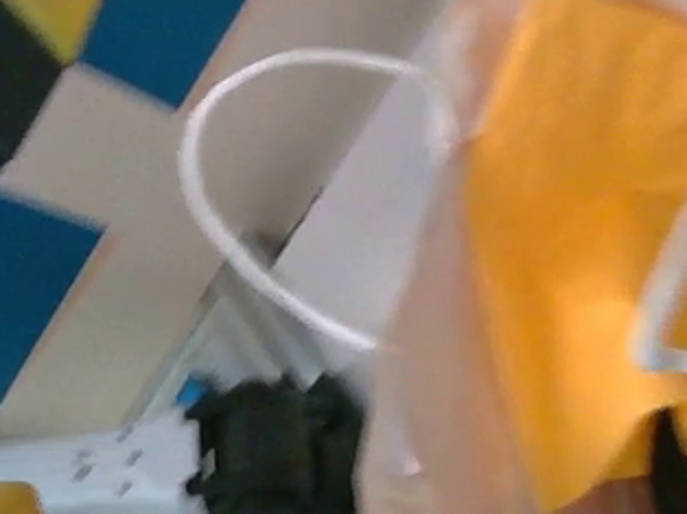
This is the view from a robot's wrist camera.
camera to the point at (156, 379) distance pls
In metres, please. 0.893 metres
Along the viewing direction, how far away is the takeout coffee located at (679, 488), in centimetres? 34.2 centimetres
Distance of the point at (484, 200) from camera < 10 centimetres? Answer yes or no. no
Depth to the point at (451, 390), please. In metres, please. 0.298 metres
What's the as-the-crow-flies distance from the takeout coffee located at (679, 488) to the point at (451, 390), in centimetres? 12.0 centimetres
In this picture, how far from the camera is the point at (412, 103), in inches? 29.2 inches
